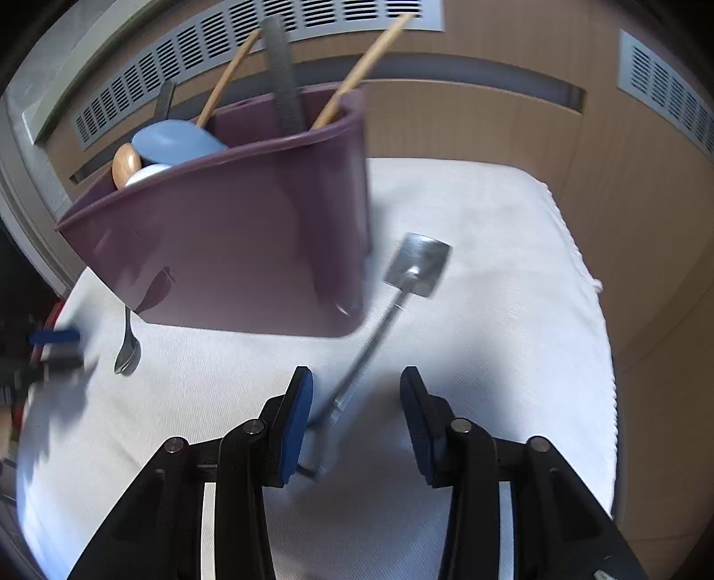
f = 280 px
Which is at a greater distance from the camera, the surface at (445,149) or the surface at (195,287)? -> The surface at (445,149).
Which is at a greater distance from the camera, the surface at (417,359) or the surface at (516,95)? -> The surface at (516,95).
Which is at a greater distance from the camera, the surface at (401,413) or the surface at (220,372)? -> The surface at (220,372).
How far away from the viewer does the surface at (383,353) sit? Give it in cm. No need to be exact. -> About 13 cm.
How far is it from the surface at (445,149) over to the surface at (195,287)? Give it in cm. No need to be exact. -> About 25 cm.
